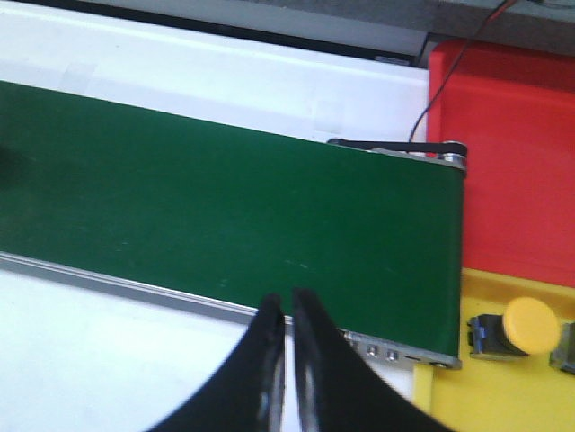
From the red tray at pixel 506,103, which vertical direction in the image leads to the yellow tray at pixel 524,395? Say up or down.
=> Down
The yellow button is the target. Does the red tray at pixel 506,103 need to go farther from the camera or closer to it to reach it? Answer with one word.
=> Closer
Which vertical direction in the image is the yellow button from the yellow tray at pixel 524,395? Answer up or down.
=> Up
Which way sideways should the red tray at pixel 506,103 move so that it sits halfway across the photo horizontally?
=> Left
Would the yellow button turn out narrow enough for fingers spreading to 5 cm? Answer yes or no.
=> Yes
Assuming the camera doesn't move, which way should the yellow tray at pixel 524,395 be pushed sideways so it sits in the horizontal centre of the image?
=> Left
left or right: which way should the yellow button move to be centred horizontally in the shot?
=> Left
